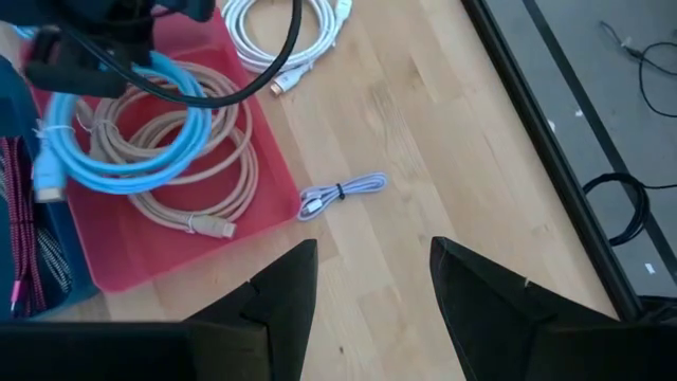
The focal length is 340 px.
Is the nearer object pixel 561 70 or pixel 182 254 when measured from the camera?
pixel 182 254

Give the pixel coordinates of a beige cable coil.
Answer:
(206, 170)

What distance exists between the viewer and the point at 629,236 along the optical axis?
113.9 cm

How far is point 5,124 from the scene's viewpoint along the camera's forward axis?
1.170 ft

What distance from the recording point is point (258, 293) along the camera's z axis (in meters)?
0.068

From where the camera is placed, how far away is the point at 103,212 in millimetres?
344

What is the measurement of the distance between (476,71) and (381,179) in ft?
0.709

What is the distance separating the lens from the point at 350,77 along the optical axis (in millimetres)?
438

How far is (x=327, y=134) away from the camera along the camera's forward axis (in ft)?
1.360

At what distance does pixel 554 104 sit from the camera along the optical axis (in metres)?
1.509

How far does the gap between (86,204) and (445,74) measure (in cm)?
44.4

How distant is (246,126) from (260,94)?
5.2 centimetres

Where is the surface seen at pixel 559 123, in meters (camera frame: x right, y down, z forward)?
(0.957, -0.303, 1.486)

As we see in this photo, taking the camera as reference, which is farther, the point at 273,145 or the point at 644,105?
the point at 644,105

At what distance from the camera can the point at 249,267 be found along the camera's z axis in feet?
1.196

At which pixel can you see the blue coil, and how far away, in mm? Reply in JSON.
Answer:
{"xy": [128, 143], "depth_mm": 335}

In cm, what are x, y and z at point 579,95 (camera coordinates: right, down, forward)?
(108.5, -44.0, 154.0)

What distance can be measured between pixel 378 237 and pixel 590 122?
159.3cm

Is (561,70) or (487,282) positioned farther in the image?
(561,70)

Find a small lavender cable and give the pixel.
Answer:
[341,196]
